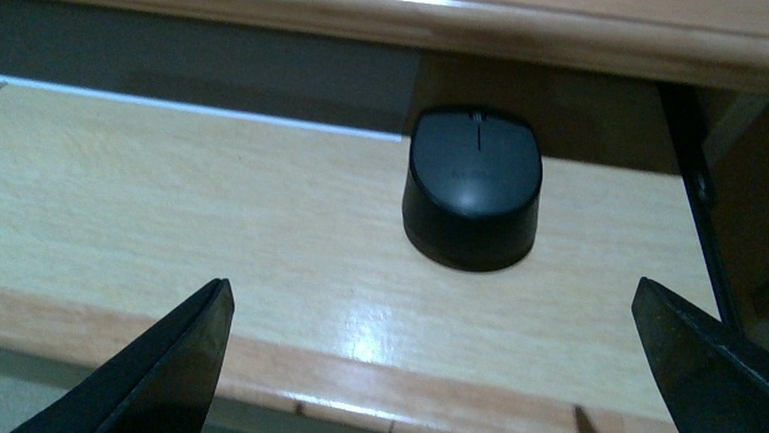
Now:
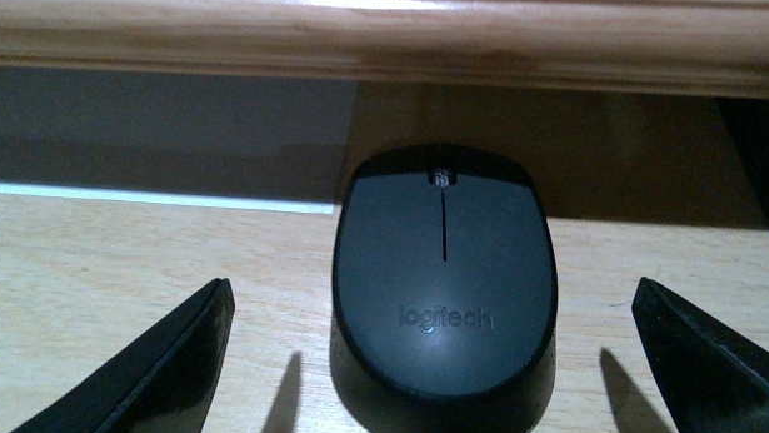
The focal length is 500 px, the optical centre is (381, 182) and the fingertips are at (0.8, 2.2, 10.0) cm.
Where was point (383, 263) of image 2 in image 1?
[441, 150]
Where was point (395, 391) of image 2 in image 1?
[447, 211]
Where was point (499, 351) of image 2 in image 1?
[506, 195]
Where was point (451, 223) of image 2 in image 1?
[483, 136]
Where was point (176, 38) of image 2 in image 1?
[344, 11]
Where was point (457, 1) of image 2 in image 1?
[501, 6]
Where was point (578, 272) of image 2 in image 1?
[556, 187]
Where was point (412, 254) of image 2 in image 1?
[458, 147]
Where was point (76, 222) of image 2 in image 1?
[230, 129]
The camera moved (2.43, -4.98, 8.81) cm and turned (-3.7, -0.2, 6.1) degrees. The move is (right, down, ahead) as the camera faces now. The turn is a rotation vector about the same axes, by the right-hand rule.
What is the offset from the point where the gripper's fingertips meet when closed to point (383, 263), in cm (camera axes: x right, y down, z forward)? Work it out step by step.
Match in image 1: (441, 150)
Lens distortion: small
Corrected for the turn = (441, 150) rotated by (3.7, 0.2, -6.1) degrees = (438, 111)
Parallax in y = 111 - 263 = -152 px
Pixels from centre = 111 - 182 = -71 px
Depth = (focal length * move down - pixels from centre * move ahead) / parallax = (500 * (-4.98) - (-71) * 8.81) / (-152) = (-2490 - (-625.51)) / (-152) = -1864.49 / (-152) = 12.3 cm
Right of the camera = (x - centre x) * depth / focal length = (383 - 381) * 12.3 / 500 = 0.0 cm
Down from the camera = (y - centre y) * depth / focal length = (263 - 182) * 12.3 / 500 = 2.0 cm
Offset = (right, down, depth) - fingertips = (0.0, 2.0, 12.3) - (0.8, 2.2, 10.0) = (-0.8, -0.2, 2.3) cm
Between the fingers? no
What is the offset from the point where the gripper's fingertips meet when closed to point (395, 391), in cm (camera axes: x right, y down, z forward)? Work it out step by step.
Match in image 1: (447, 211)
Lens distortion: small
Corrected for the turn = (447, 211) rotated by (3.7, 0.2, -6.1) degrees = (450, 171)
Parallax in y = 171 - 391 = -220 px
Pixels from centre = 171 - 182 = -11 px
Depth = (focal length * move down - pixels from centre * move ahead) / parallax = (500 * (-4.98) - (-11) * 8.81) / (-220) = (-2490 - (-96.91)) / (-220) = -2393.09 / (-220) = 10.9 cm
Right of the camera = (x - centre x) * depth / focal length = (395 - 381) * 10.9 / 500 = 0.3 cm
Down from the camera = (y - centre y) * depth / focal length = (391 - 182) * 10.9 / 500 = 4.6 cm
Offset = (right, down, depth) - fingertips = (0.3, 4.6, 10.9) - (0.8, 2.2, 10.0) = (-0.5, 2.4, 0.9) cm
Between the fingers? no
